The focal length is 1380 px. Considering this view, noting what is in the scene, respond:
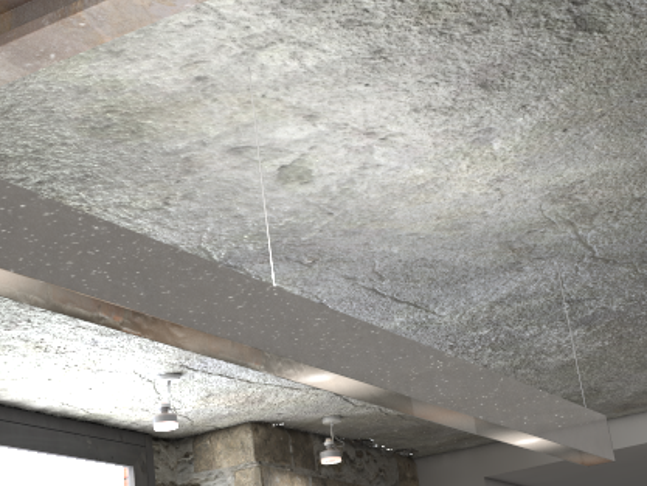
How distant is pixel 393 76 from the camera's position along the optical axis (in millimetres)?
2428

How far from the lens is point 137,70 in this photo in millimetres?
2275

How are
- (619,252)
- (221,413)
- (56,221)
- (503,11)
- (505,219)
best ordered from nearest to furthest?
(56,221) < (503,11) < (505,219) < (619,252) < (221,413)

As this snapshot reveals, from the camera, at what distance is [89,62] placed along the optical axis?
2.23m

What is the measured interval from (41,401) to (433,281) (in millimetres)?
1452

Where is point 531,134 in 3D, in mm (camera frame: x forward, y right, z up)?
(2762, 412, 217)

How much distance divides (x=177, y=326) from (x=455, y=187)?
1245mm

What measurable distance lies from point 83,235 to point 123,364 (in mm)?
2397

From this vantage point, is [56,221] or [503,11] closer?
[56,221]

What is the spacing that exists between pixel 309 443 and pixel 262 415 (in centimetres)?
42

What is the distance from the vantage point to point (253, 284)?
2.06 metres

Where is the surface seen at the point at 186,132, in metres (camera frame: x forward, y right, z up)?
(2.54, -0.25, 0.20)

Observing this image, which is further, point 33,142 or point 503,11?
point 33,142

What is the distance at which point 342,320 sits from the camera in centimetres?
230

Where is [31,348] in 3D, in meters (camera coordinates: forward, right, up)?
(3.79, -0.81, -0.29)

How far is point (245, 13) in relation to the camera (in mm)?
2137

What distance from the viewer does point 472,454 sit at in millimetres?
6055

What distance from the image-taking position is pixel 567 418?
3191 millimetres

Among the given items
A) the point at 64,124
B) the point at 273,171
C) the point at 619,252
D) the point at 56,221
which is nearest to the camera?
the point at 56,221

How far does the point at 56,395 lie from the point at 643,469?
3.11m

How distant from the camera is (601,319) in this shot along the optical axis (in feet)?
13.9

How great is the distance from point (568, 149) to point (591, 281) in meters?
1.02

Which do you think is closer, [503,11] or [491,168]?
[503,11]
